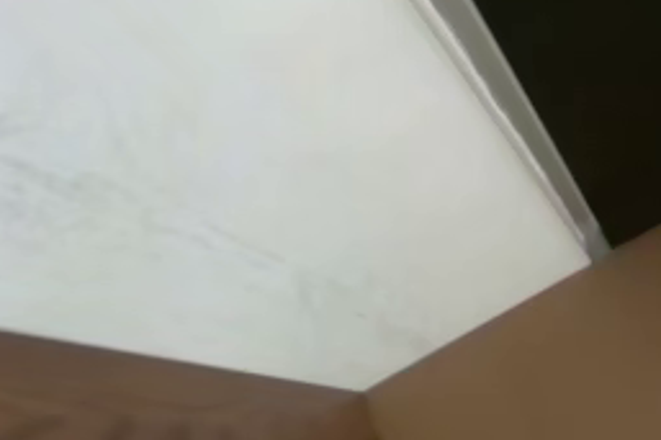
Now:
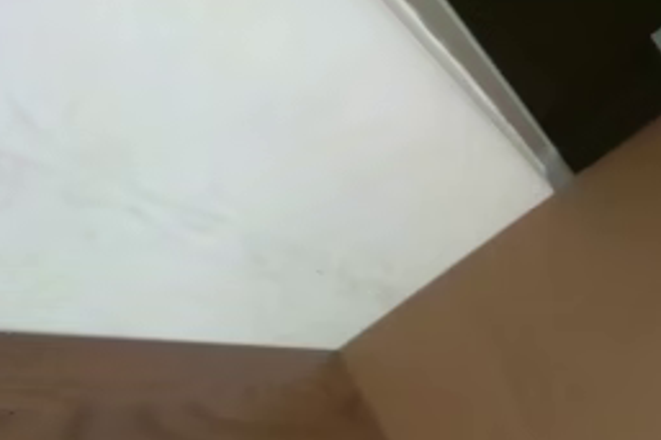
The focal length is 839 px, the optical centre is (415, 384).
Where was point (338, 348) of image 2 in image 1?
[364, 390]
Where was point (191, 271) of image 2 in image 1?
[241, 302]
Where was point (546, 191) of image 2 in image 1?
[583, 261]
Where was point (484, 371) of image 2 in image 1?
[505, 429]
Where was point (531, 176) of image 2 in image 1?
[570, 245]
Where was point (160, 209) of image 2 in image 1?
[224, 242]
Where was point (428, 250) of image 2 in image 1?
[463, 306]
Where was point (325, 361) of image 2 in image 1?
[351, 402]
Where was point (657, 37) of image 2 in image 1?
out of view
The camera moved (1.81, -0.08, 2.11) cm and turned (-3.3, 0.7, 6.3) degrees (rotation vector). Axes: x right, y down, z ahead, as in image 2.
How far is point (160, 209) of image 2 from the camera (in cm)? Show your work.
Same point in image 1: (224, 242)
Lens distortion: small
Corrected for the turn = (224, 242) rotated by (3.3, -0.7, -6.3) degrees = (194, 214)
Shift in x = 194 - 160 = 34 px
Pixels from centre = 194 - 415 = -221 px
Depth = (focal length * move right - pixels from centre * move ahead) / shift = (839 * 1.81 - (-221) * 2.11) / 34 = (1518.59 - (-466.31)) / 34 = 1984.9 / 34 = 58.4 cm
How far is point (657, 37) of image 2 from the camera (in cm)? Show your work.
Same point in image 1: out of view, so can't triangulate
Depth ~ 95.2 cm
